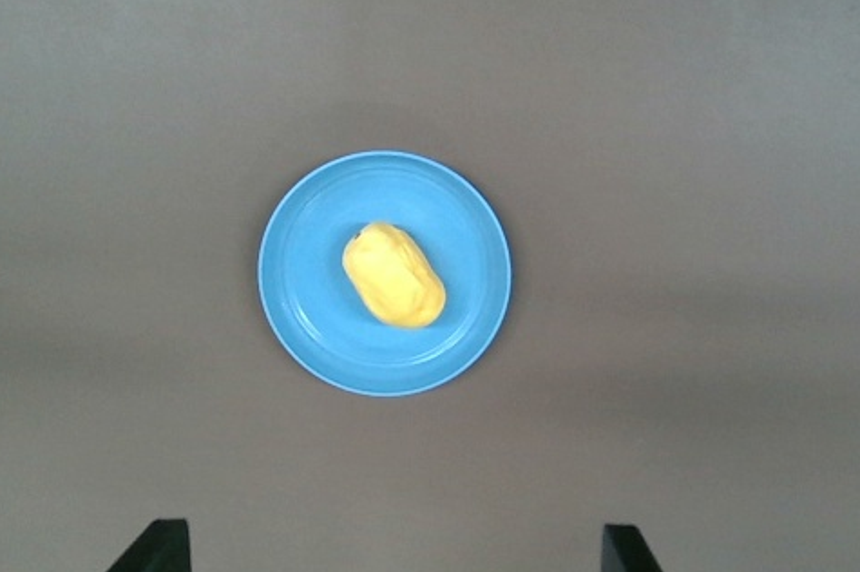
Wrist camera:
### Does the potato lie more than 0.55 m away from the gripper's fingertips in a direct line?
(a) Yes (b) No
b

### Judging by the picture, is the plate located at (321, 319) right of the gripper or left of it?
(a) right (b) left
b

